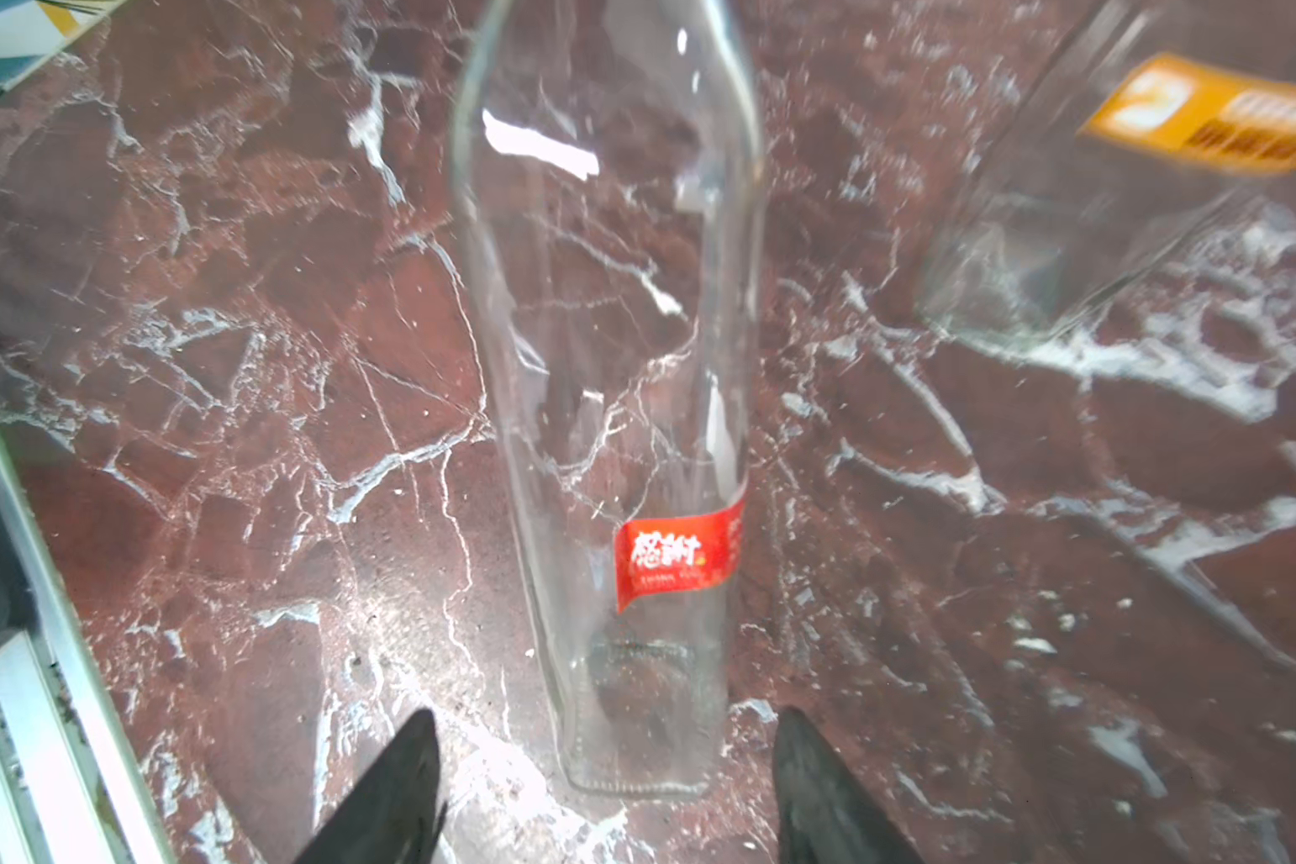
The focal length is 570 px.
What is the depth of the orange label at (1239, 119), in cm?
13.5
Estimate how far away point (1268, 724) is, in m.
0.19
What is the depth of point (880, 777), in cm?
20.6
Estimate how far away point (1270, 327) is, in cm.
22.8
